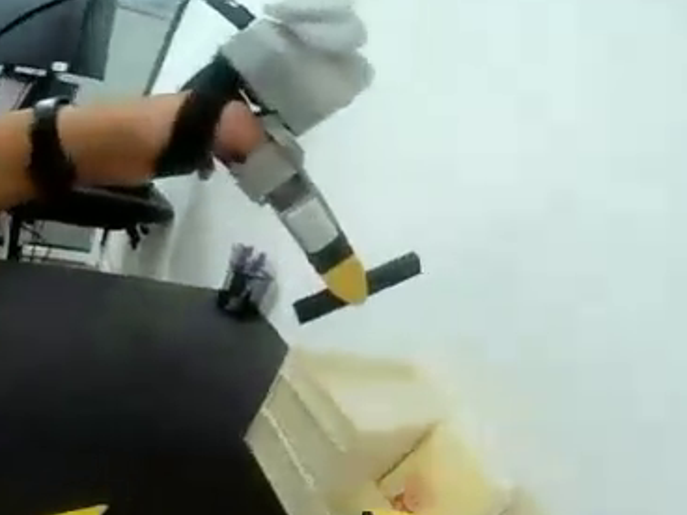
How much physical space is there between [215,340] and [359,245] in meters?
0.30

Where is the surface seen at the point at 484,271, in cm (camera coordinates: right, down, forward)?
(18.9, 1.2, 50.4)

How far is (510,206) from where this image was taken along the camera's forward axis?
19.40 inches

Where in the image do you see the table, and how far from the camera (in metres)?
[81,368], 0.416 metres

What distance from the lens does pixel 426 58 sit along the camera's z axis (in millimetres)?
637

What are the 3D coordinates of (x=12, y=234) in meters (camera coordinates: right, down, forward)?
(-0.965, -0.120, 0.877)

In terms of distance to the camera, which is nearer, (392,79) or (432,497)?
(432,497)

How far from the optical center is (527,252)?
0.46 m

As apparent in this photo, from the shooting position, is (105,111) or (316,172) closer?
(105,111)

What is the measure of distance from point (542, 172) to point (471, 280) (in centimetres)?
17.8

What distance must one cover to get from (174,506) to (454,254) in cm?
46.8

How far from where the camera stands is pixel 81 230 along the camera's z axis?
89.47 inches

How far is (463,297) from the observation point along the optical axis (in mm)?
518

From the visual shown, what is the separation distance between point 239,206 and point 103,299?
1.592ft

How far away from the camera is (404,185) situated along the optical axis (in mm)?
633

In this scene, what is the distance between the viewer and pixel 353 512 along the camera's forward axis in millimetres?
372

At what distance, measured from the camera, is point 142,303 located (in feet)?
2.15

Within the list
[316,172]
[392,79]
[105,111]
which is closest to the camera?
[105,111]
